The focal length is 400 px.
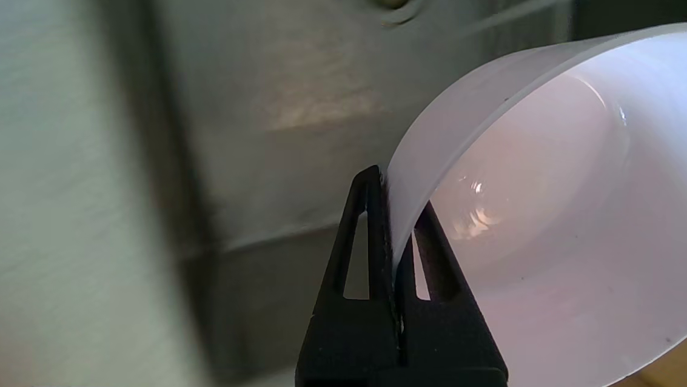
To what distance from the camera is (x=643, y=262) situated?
17.0 cm

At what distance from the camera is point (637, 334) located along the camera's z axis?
0.532ft

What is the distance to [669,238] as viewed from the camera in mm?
165

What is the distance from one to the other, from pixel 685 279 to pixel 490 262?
0.251 feet

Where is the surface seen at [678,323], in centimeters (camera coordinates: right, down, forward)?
(13.6, 5.2, 15.6)

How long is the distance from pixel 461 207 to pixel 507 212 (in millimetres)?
25

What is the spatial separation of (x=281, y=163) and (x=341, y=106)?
9.3cm

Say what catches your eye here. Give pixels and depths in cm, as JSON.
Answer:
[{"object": "dish wall", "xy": [560, 218], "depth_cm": 18.7}]

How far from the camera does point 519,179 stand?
6.96 inches

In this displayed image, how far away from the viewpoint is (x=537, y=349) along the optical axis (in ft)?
0.57

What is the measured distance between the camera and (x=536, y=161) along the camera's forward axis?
172 mm

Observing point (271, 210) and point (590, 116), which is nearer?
point (590, 116)

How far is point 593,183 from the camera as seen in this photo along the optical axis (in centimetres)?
17.8

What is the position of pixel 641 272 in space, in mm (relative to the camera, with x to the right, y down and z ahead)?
(131, 35, 170)

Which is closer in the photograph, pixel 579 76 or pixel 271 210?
pixel 579 76

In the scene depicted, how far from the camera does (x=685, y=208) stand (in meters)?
0.16

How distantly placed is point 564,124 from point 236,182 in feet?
1.10
